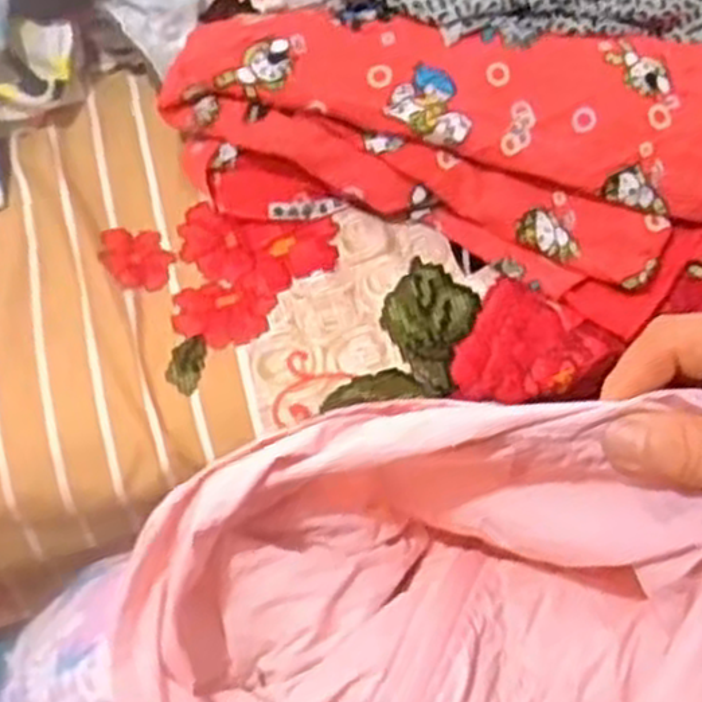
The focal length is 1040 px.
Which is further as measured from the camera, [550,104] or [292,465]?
[550,104]

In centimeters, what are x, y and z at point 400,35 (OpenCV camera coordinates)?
(2.7, -16.9, 55.2)

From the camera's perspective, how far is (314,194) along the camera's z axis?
1.886ft

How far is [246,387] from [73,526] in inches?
4.54

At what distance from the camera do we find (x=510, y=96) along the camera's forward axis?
553mm

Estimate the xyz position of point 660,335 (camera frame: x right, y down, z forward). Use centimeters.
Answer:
(10.1, -0.5, 33.5)

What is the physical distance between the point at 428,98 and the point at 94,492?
263 millimetres

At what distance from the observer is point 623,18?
0.578 meters

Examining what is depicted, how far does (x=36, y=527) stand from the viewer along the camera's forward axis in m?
0.528

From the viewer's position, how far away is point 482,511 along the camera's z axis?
15.99 inches

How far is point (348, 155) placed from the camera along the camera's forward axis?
0.567m

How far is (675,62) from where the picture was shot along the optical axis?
22.14 inches

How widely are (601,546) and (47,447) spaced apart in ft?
0.913

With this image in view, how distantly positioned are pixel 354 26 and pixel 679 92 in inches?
7.05

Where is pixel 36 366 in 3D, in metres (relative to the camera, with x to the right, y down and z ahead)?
(-0.157, 0.007, 0.532)

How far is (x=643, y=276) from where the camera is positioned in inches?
21.58

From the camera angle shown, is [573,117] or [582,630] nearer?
[582,630]

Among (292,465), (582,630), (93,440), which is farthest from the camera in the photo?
(93,440)

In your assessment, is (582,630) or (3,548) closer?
(582,630)

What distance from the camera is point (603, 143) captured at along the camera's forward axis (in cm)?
54.4

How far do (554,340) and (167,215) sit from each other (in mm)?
219

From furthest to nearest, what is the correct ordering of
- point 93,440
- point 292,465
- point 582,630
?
point 93,440 > point 582,630 > point 292,465

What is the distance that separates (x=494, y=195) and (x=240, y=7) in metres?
0.184
